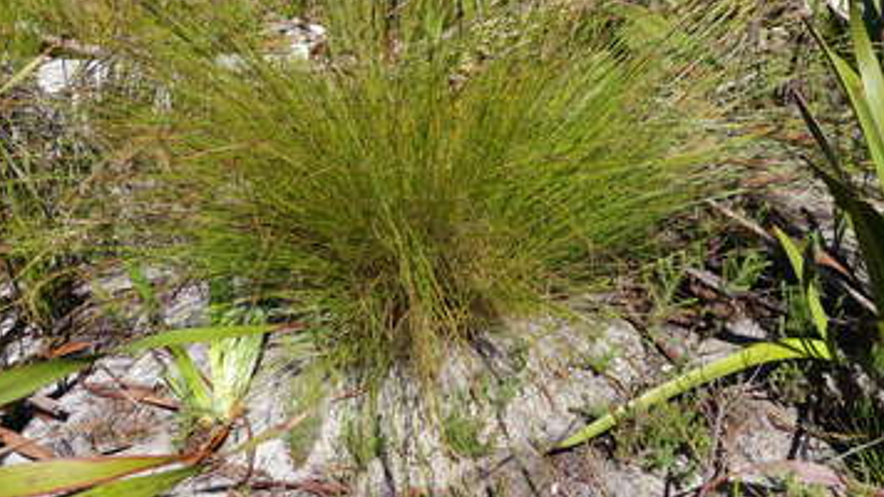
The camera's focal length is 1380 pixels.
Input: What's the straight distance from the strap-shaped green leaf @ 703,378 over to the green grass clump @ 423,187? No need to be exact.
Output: about 32 cm
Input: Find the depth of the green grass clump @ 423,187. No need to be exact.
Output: about 135 cm
